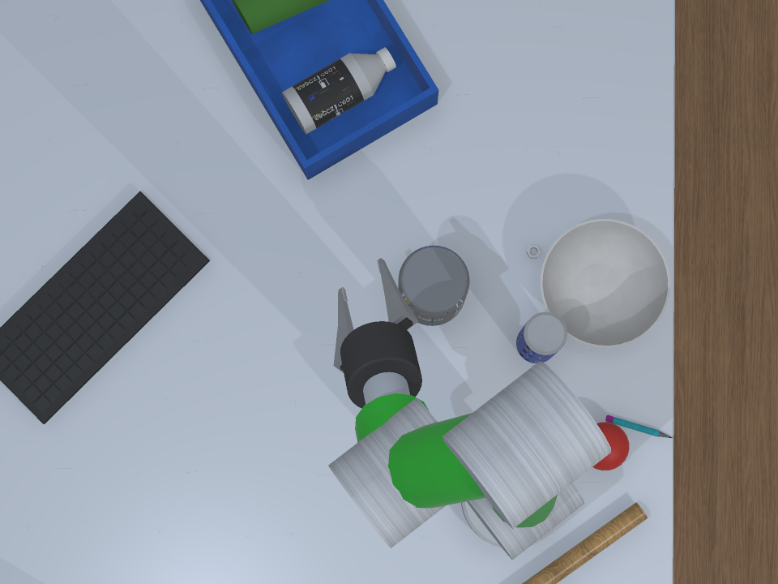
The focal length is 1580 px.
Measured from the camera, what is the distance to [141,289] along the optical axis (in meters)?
2.053

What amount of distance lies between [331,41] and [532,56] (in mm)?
269

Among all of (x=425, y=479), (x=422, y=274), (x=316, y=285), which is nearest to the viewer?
(x=425, y=479)

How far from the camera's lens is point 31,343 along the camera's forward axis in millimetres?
2047

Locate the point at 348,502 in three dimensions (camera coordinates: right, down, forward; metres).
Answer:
(-0.052, 0.271, 2.033)

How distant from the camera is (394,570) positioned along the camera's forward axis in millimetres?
2022

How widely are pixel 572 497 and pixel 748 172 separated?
1286 mm

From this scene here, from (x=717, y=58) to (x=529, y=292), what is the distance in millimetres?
1076

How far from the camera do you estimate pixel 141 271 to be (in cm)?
205.6

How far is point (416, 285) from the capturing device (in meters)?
1.929

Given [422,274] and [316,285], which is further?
[316,285]

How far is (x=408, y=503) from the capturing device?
1.474 meters

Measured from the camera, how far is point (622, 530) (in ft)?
6.572

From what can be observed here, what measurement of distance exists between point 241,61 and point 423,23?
0.258 metres

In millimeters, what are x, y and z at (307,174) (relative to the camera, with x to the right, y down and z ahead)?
(-106, -153, 2056)

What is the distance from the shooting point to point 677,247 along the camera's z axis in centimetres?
290.6

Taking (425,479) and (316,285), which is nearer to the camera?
(425,479)
